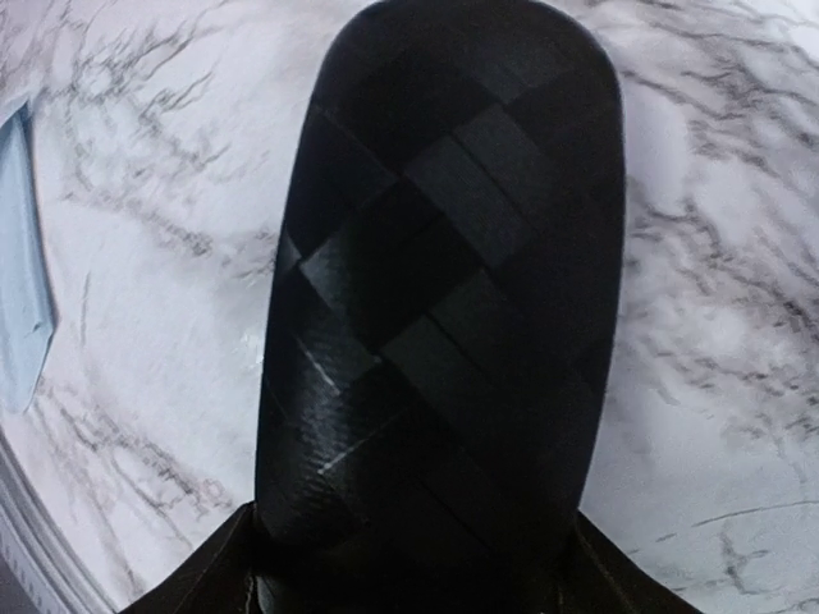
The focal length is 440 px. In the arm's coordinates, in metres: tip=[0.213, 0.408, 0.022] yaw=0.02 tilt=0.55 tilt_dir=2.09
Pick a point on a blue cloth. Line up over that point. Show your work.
Blue cloth: pixel (27, 314)
Going straight down, the gripper lands at: (404, 527)
Error right in the image ≈ -0.183 m
Error up in the image ≈ 0.052 m
Image right, in the arm's axes = (cos(yaw), sin(yaw)) = (cos(0.02), sin(0.02)) = (1.000, 0.020)
Image up, in the arm's axes = (-sin(yaw), cos(yaw)) = (-0.020, 1.000)
Move = error right · image right + error up · image up = -0.183 · (1.000, 0.020) + 0.052 · (-0.020, 1.000) = (-0.184, 0.048) m
New position = tip + move = (0.213, 0.408) + (-0.184, 0.048) = (0.029, 0.456) m
Distance to move = √((-0.184)² + 0.048²) = 0.190 m
Already lined up (within 0.02 m)? 0.190 ≥ 0.02, so no
